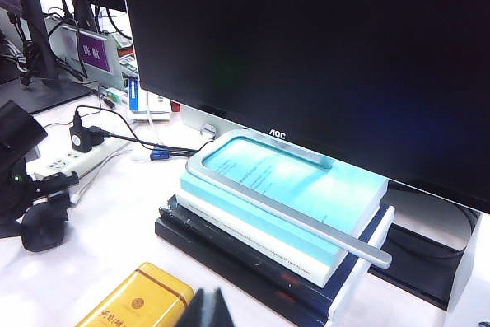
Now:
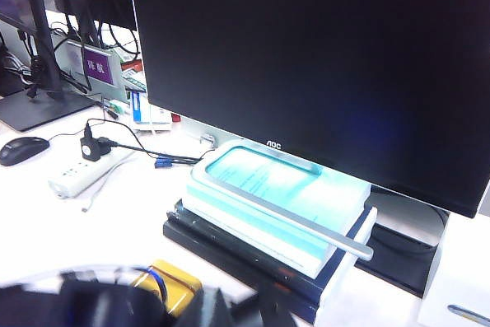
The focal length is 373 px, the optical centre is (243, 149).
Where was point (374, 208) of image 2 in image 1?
[391, 207]
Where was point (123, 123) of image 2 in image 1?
[118, 112]
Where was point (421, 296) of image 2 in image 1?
[445, 308]
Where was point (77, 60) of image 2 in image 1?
[72, 46]
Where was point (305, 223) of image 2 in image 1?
[312, 224]
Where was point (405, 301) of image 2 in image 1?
[427, 314]
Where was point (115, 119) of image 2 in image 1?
[112, 108]
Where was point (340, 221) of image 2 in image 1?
[352, 222]
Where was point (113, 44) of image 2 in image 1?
[113, 31]
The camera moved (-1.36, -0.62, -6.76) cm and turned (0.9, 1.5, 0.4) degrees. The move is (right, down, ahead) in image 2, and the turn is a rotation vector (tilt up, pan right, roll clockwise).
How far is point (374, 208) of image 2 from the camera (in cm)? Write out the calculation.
Match in image 1: (391, 207)
Lens distortion: small
Without the rotation = (391, 207) rotated by (-0.9, -1.5, -0.4) degrees = (381, 211)
Parallax in x = 381 - 374 = 7 px, too small to triangulate
Estimated depth ≈ 64.7 cm
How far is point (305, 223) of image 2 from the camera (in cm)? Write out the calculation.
Match in image 1: (312, 224)
Lens distortion: small
Without the rotation = (312, 224) rotated by (-0.9, -1.5, -0.4) degrees = (303, 229)
Parallax in y = 229 - 223 = 6 px, too small to triangulate
Estimated depth ≈ 54.1 cm
